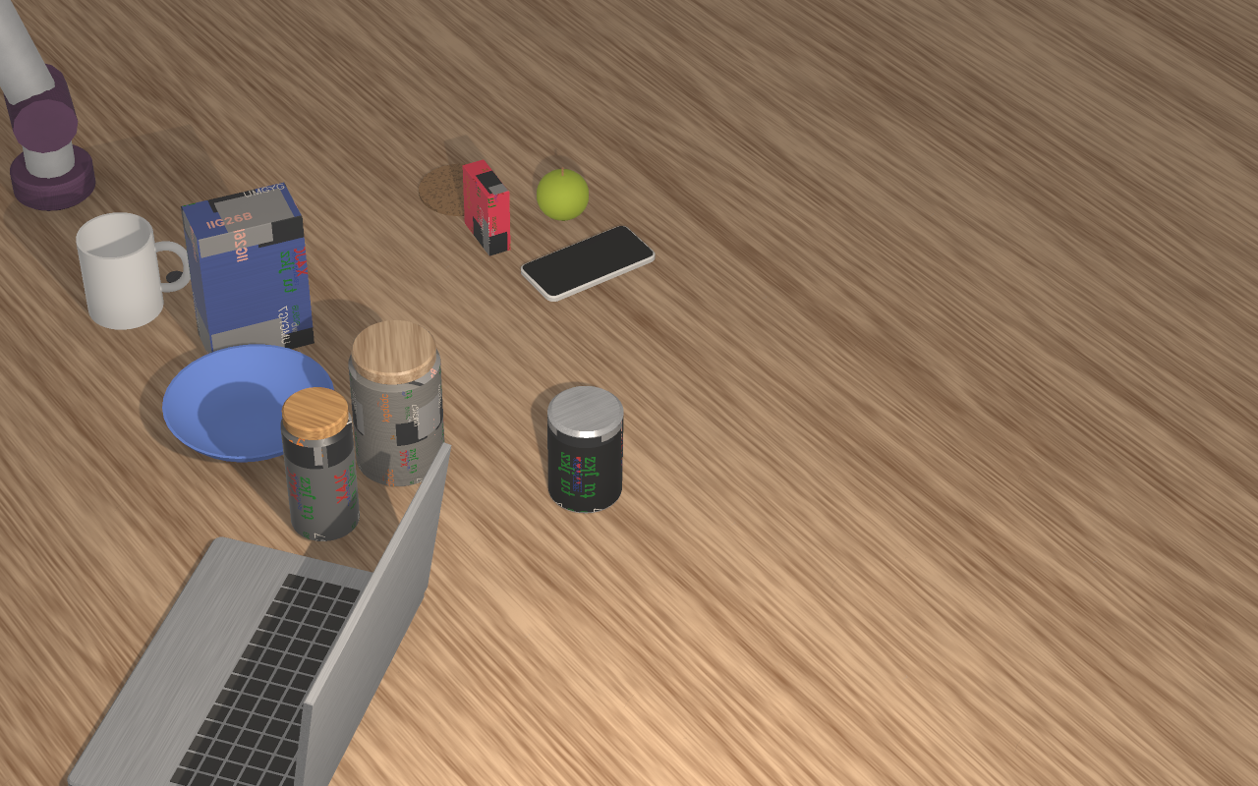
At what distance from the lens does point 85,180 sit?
105.24 inches

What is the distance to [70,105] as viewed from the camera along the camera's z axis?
8.547 ft

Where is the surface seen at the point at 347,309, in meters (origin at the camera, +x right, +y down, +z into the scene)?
(-0.306, -0.090, 2.553)

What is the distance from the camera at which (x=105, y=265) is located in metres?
2.464

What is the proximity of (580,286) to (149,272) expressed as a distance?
0.463m

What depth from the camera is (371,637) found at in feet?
6.669

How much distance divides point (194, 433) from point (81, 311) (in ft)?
0.833

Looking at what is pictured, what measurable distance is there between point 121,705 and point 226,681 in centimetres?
9.6

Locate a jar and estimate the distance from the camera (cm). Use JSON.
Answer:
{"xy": [319, 464], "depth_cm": 221.5}

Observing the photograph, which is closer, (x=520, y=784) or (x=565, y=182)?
(x=520, y=784)

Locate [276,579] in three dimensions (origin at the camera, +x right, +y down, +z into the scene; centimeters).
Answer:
(-33.5, 17.7, 223.6)

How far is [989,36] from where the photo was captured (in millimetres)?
2974

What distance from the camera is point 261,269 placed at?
241.9 cm

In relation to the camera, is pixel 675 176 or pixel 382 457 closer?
pixel 382 457

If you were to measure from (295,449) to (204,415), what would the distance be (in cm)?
24.3

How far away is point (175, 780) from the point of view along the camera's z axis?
2.053m

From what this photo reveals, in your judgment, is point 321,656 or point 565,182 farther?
point 565,182

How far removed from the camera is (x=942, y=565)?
89.81 inches

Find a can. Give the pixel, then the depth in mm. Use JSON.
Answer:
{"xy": [585, 449], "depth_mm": 2263}
